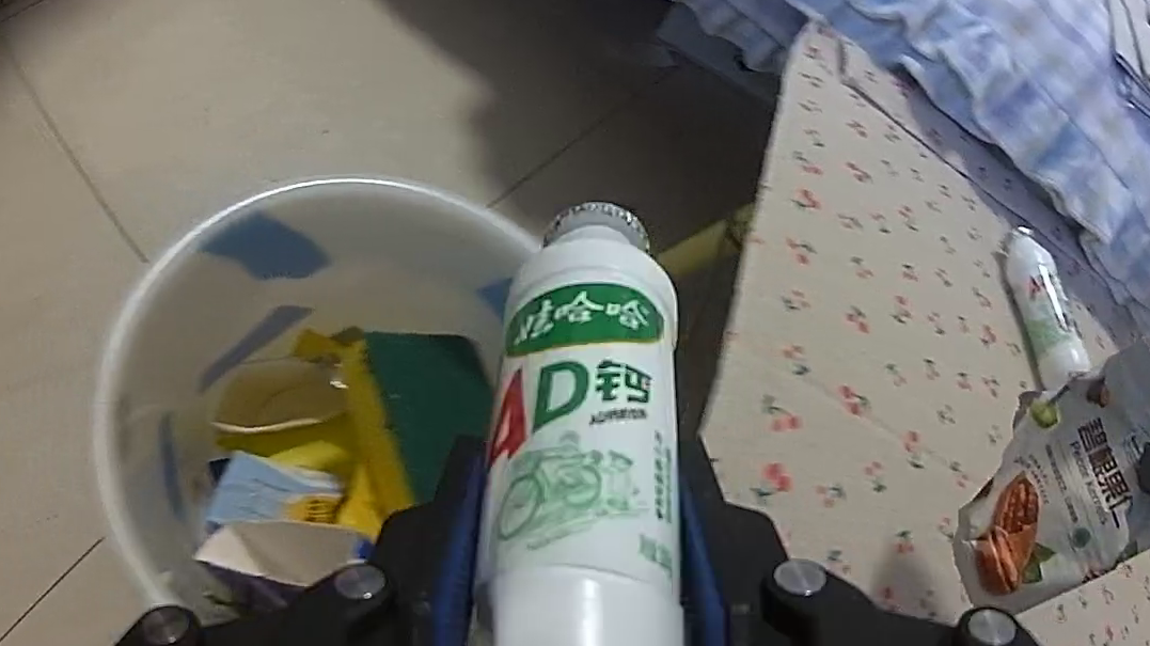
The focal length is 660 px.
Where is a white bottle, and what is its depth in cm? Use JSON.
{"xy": [583, 475], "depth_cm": 9.0}
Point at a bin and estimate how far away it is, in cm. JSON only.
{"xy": [175, 304], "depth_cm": 18.5}
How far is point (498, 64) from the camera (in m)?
0.748
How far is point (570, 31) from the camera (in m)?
0.835
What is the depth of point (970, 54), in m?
0.384
